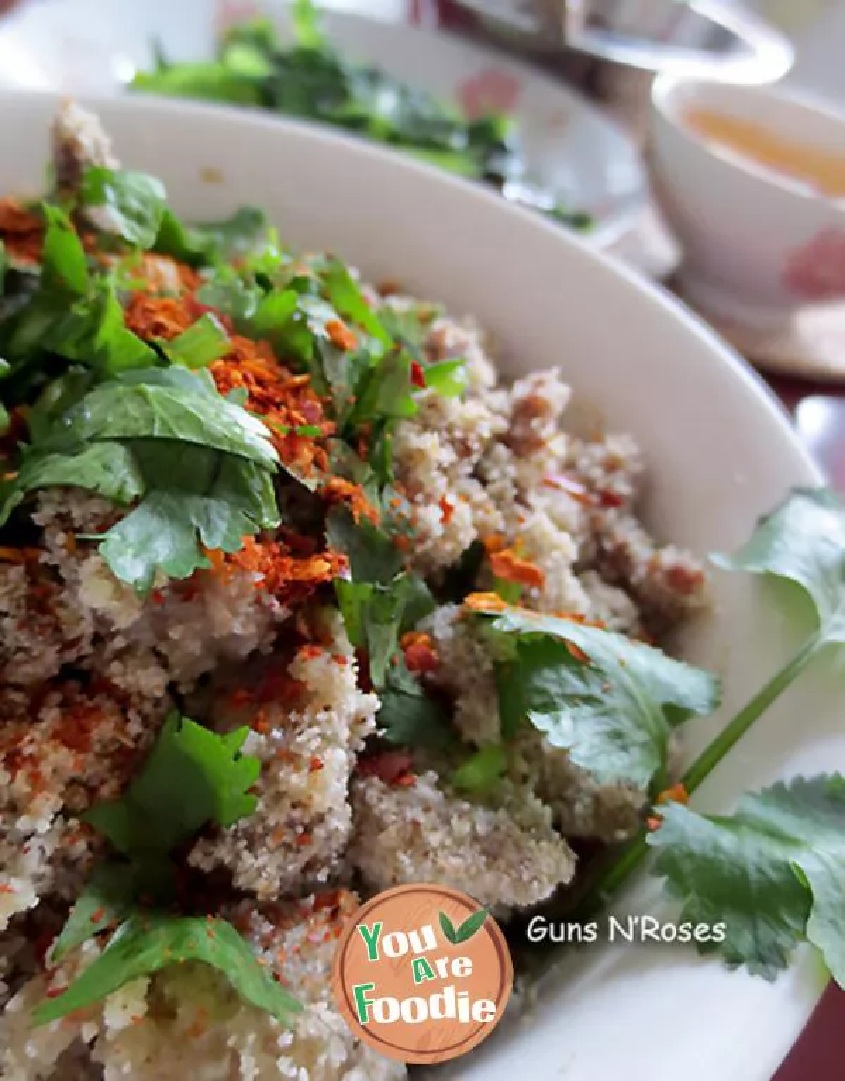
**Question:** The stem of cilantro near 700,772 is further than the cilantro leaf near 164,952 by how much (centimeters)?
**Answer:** Approx. 3.4 cm.

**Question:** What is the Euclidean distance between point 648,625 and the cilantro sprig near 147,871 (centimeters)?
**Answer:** Approx. 9.8 cm.

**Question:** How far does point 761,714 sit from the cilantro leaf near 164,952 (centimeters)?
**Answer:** Approx. 9.2 cm.

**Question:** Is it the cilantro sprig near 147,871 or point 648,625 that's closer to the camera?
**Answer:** The cilantro sprig near 147,871.

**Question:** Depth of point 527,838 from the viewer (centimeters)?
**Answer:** Approx. 21.5 cm.

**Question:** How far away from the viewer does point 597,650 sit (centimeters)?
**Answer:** Approx. 22.0 cm.

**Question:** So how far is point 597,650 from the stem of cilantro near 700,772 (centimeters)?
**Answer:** Approx. 2.4 cm.

